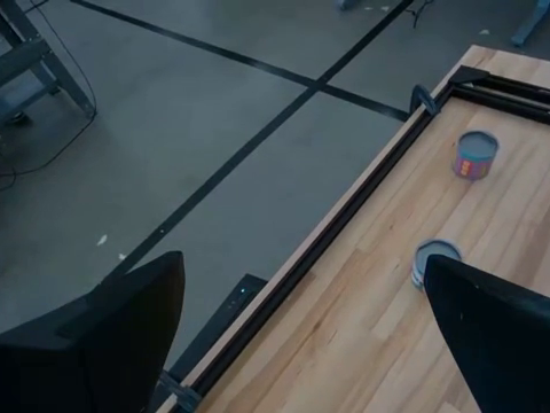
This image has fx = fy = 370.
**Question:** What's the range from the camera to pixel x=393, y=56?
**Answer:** 2.33 meters

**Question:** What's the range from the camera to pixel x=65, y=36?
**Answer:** 3.41 meters

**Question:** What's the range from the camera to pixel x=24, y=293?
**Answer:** 1.80 meters

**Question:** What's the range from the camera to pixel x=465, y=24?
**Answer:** 2.38 meters

